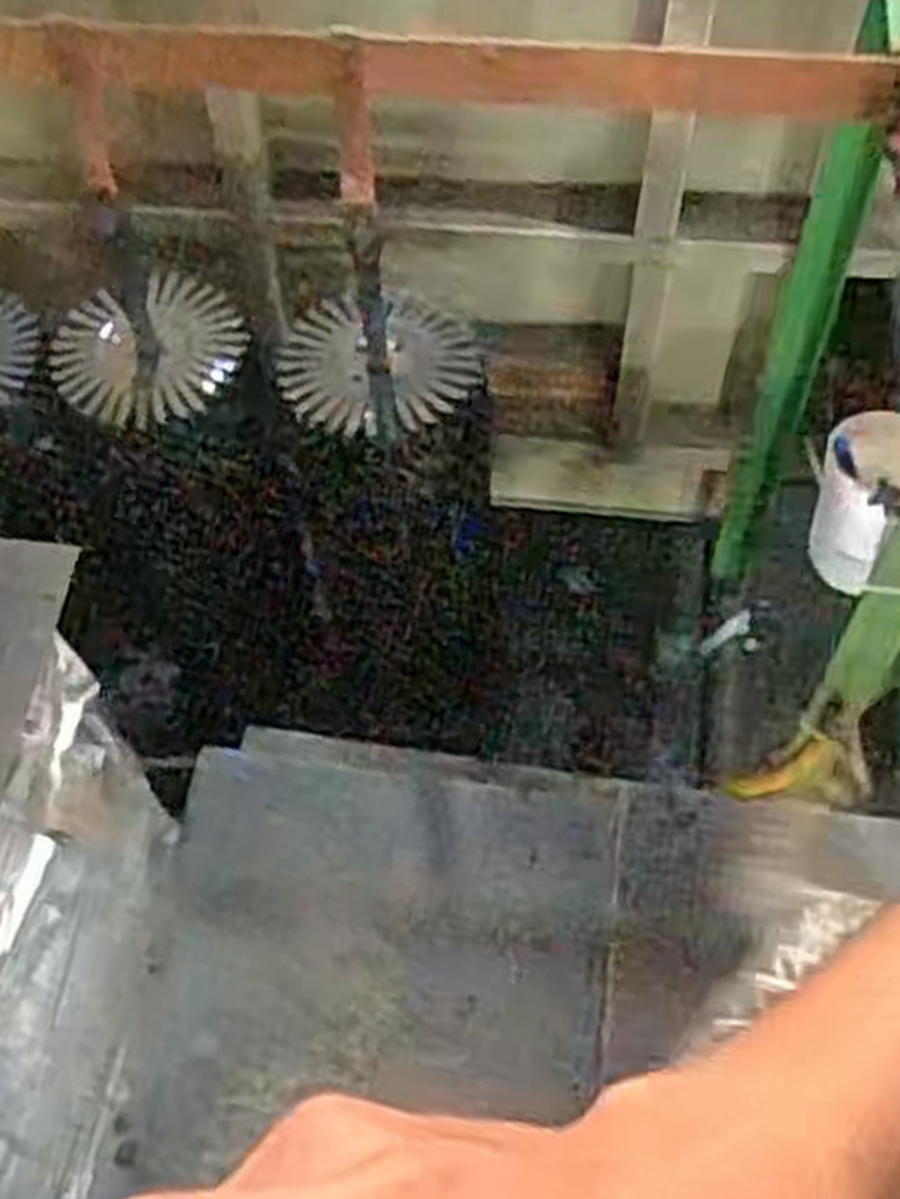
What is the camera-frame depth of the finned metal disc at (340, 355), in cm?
150.5
